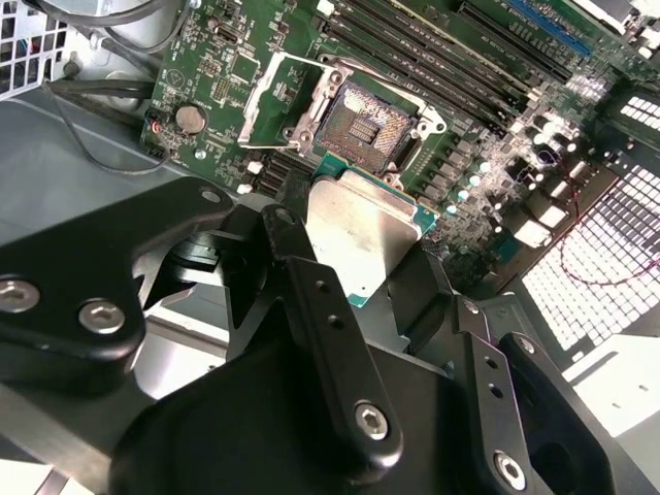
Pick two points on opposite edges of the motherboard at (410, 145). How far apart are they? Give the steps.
True size ≈ 32.9 cm
Endpoints: (143, 145), (590, 145)
Apparent size = 590 − 143 = 447 px
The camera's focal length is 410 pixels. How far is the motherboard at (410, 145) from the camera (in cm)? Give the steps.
Distance from the camera = focal length × true size / apparent size = 410 × 32.9 / 447 = 30.2 cm
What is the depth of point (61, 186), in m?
0.237
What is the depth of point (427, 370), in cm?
9.2
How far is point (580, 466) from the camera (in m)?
0.088
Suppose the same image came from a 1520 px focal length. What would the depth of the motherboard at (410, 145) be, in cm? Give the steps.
Distance from the camera = focal length × true size / apparent size = 1520 × 32.9 / 447 = 111.9 cm
